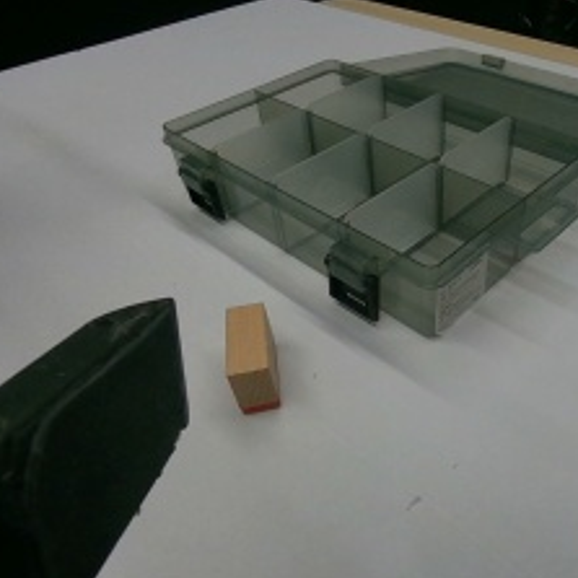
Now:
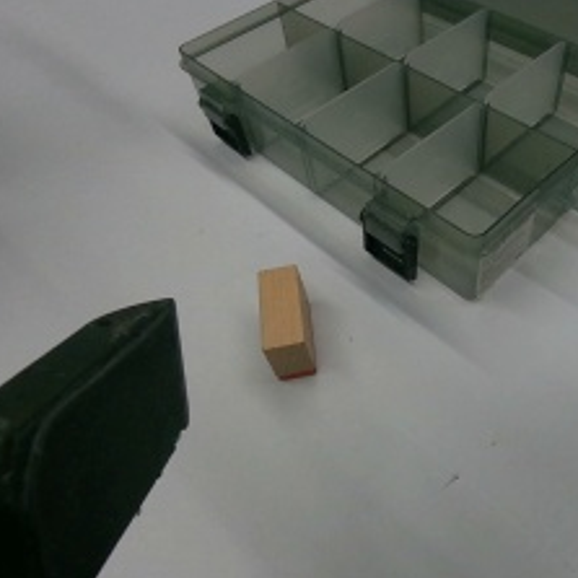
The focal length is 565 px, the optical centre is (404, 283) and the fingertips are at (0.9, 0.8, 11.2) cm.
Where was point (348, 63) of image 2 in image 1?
[317, 139]
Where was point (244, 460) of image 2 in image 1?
[205, 489]
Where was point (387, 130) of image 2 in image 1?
[353, 196]
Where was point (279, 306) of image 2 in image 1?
[244, 337]
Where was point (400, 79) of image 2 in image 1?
[364, 148]
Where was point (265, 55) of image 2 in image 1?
[242, 130]
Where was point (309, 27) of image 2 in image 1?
[283, 108]
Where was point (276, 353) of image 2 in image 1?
[239, 380]
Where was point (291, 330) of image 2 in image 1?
[256, 358]
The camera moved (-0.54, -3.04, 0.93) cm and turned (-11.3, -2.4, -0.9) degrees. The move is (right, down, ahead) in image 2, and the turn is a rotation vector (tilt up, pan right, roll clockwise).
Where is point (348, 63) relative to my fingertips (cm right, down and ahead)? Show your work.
Match in image 1: (317, 139)
Lens distortion: small
Without the rotation = (317, 139) rotated by (11.3, 2.4, 0.9) degrees = (339, 12)
Parallax in y = 12 - 63 = -51 px
Pixels from centre = 12 - 283 = -271 px
Depth = (focal length × move down - pixels from centre × move ahead) / parallax = (565 × (-3.04) - (-271) × 0.93) / (-51) = (-1717.6 - (-252.03)) / (-51) = -1465.57 / (-51) = 28.7 cm
Right of the camera = (x - centre x) × depth / focal length = (348 - 404) × 28.7 / 565 = -2.8 cm
Down from the camera = (y - centre y) × depth / focal length = (63 - 283) × 28.7 / 565 = -11.2 cm
Offset = (right, down, depth) - fingertips = (-2.8, -11.2, 28.7) - (0.9, 0.8, 11.2) = (-3.7, -12.0, 17.5) cm
Between the fingers? no
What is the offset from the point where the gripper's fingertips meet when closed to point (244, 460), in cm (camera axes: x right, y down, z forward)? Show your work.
Match in image 1: (205, 489)
Lens distortion: small
Without the rotation = (205, 489) rotated by (11.3, 2.4, 0.9) degrees = (238, 365)
Parallax in y = 365 - 460 = -95 px
Pixels from centre = 365 - 283 = 82 px
Depth = (focal length × move down - pixels from centre × move ahead) / parallax = (565 × (-3.04) - 82 × 0.93) / (-95) = (-1717.6 - 76.26) / (-95) = -1793.86 / (-95) = 18.9 cm
Right of the camera = (x - centre x) × depth / focal length = (244 - 404) × 18.9 / 565 = -5.4 cm
Down from the camera = (y - centre y) × depth / focal length = (460 - 283) × 18.9 / 565 = 5.9 cm
Offset = (right, down, depth) - fingertips = (-5.4, 5.9, 18.9) - (0.9, 0.8, 11.2) = (-6.3, 5.1, 7.7) cm
Between the fingers? no
